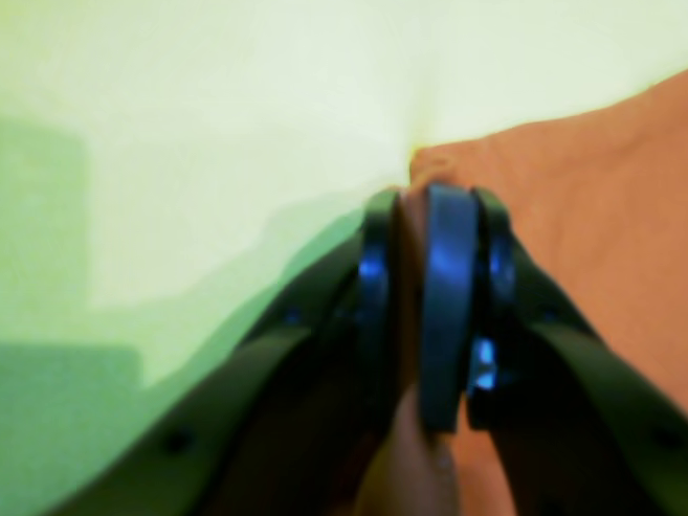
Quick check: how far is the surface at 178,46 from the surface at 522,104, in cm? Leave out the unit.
8.8
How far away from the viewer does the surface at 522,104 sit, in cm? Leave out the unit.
15.3
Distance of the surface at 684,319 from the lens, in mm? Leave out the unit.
155
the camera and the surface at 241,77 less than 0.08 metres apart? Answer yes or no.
No
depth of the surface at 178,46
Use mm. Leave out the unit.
128
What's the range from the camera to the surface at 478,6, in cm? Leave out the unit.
15.4
